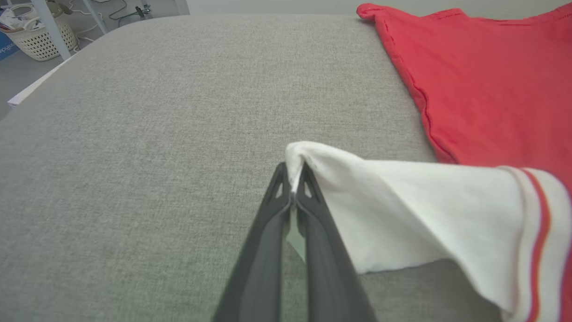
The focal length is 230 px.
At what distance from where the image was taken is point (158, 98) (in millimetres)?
196

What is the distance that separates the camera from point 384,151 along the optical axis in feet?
0.509

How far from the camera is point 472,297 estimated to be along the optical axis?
0.362 feet

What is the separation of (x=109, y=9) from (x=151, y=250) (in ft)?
5.847

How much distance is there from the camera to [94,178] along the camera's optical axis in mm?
152

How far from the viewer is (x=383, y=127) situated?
0.548 ft

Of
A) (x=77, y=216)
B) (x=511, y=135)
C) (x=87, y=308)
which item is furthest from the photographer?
(x=511, y=135)

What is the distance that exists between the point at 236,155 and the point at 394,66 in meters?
0.171

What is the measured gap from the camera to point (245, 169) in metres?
0.151

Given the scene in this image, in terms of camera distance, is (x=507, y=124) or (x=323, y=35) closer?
(x=507, y=124)

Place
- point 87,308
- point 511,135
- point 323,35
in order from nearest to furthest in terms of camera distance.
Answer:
point 87,308
point 511,135
point 323,35

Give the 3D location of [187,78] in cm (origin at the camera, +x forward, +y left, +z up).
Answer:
(21.1, 9.3, 7.8)

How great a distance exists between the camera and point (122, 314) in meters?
0.111

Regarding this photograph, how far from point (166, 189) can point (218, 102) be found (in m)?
0.083

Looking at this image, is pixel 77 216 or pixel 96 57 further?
pixel 96 57

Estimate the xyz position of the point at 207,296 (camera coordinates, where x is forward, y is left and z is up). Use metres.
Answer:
(0.114, 0.040, -0.068)

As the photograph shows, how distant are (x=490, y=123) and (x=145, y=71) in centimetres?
30.7

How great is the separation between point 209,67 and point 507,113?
25.8 centimetres

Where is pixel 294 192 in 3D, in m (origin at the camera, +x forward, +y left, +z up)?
(0.082, -0.003, -0.011)

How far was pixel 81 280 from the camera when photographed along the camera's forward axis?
11.7 centimetres

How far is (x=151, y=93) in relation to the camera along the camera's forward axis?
0.200 meters

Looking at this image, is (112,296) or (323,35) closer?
(112,296)

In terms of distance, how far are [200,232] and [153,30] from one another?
0.296 m
